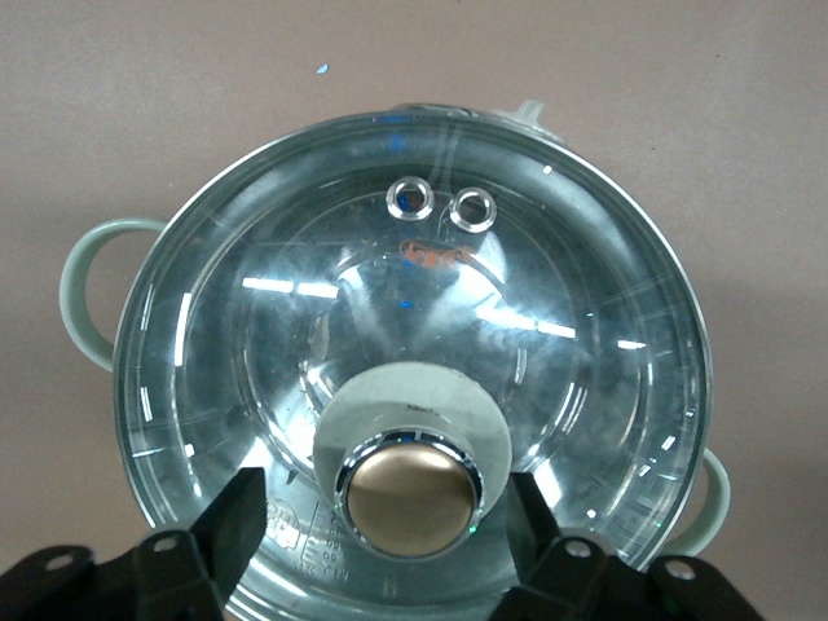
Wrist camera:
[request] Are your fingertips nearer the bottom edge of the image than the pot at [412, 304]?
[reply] yes
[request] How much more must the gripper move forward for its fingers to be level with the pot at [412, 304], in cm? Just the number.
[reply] 4.8
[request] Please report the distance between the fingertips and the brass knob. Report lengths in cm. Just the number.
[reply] 2.5
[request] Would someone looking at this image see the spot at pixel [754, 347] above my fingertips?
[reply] yes
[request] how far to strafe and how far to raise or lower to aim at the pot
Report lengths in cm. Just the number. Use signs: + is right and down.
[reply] (0.8, -6.3)
